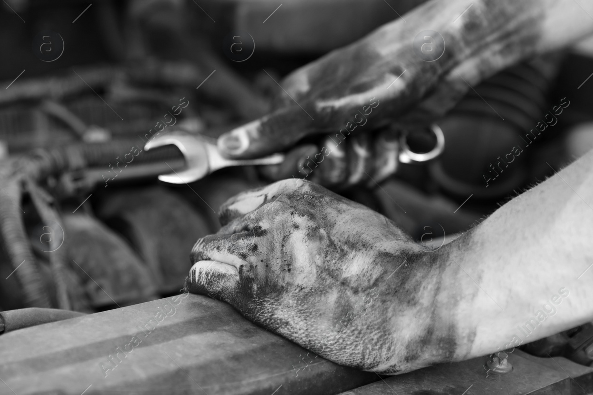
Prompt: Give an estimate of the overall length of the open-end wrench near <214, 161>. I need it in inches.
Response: 8.3 inches

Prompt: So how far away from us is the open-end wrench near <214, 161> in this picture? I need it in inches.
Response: 28.5 inches

